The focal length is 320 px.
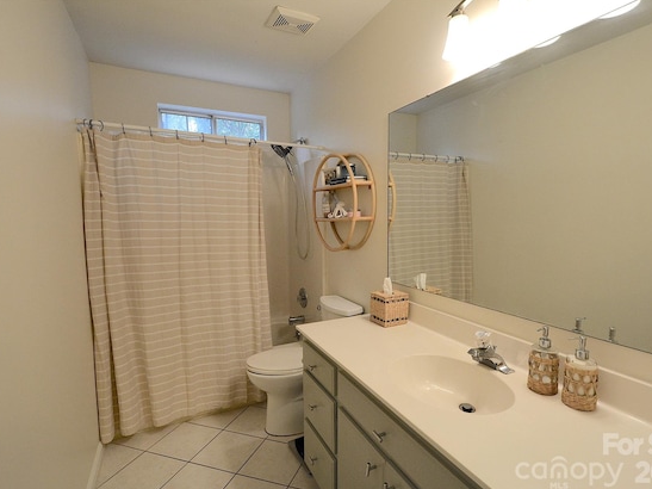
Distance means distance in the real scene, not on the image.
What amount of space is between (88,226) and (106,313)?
0.51m

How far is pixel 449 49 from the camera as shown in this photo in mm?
1224

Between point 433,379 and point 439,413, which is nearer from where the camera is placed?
point 439,413

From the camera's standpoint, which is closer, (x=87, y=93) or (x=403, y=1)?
(x=403, y=1)

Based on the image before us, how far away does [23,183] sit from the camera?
1063mm

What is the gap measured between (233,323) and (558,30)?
226cm

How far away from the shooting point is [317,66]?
2460 millimetres

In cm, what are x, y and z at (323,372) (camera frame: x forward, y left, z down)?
(133, 1, 53)

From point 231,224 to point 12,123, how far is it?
1282mm

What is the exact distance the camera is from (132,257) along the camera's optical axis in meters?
2.02

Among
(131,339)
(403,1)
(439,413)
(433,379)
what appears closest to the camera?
(439,413)

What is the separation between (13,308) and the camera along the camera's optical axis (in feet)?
3.10

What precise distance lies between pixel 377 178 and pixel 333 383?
1.11 m

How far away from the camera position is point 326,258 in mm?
2460

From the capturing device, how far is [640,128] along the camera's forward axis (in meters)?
0.78

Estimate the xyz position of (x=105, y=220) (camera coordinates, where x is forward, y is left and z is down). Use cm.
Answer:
(192, 125, -14)

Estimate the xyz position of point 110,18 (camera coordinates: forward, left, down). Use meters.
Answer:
(1.92, 1.22, -1.28)

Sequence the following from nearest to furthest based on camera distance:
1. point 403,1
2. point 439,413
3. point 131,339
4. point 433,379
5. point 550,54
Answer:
point 439,413, point 550,54, point 433,379, point 403,1, point 131,339

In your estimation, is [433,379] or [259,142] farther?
[259,142]

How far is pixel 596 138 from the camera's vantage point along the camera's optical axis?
87 centimetres

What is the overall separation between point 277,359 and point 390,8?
2.09 m

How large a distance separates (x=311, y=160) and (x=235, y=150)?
640 mm

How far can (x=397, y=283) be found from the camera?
66.6 inches
